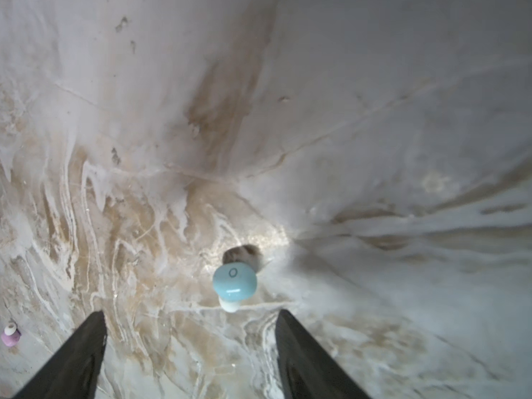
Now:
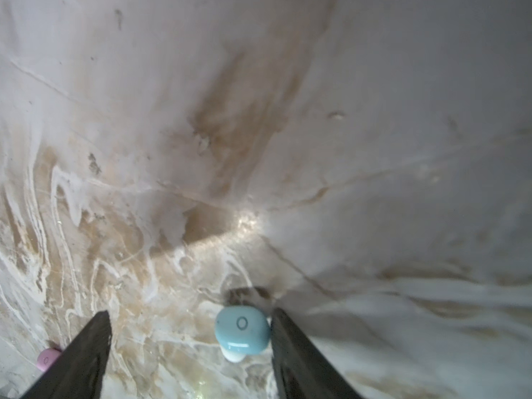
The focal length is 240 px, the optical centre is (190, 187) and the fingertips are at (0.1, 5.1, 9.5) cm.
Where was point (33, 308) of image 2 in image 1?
[62, 297]
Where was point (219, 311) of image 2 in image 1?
[216, 269]
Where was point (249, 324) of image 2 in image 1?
[238, 272]
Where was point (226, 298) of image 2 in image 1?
[222, 260]
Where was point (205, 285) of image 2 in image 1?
[205, 249]
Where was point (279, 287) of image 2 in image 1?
[262, 243]
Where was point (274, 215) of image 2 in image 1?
[251, 181]
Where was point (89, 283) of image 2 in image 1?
[111, 264]
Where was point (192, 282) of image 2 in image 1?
[194, 248]
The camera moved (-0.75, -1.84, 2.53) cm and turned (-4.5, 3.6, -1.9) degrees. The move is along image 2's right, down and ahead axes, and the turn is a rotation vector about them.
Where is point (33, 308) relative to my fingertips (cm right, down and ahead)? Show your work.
Same point in image 1: (62, 297)
Lens distortion: small
Corrected for the turn = (62, 297) rotated by (4.5, -3.6, 1.9) degrees = (43, 274)
Shift in y = 274 - 308 = -34 px
Pixels from centre = 274 - 187 = 87 px
Depth = (focal length · move down - pixels from centre · move ahead) / shift = (240 · (-1.84) - 87 · 2.53) / (-34) = (-441.6 - 220.11) / (-34) = -661.71 / (-34) = 19.5 cm
Right of the camera ≈ -12.8 cm
Down from the camera ≈ 9.2 cm
Offset = (right, down, depth) - fingertips = (-12.8, 9.2, 19.5) - (0.1, 5.1, 9.5) = (-12.9, 4.1, 10.0) cm
Would the fingertips close on that exact spot? no
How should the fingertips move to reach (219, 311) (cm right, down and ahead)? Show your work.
Same point in image 1: (216, 269)
Lens distortion: small
Corrected for the turn = (216, 269) rotated by (4.5, -3.6, 1.9) degrees = (198, 249)
Shift in y = 249 - 311 = -62 px
Pixels from centre = 249 - 187 = 62 px
Depth = (focal length · move down - pixels from centre · move ahead) / shift = (240 · (-1.84) - 62 · 2.53) / (-62) = (-441.6 - 156.86) / (-62) = -598.46 / (-62) = 9.7 cm
Right of the camera ≈ 1.2 cm
Down from the camera ≈ 4.7 cm
Offset = (right, down, depth) - fingertips = (1.2, 4.7, 9.7) - (0.1, 5.1, 9.5) = (1.1, -0.4, 0.2) cm
Would the fingertips close on that exact spot? yes
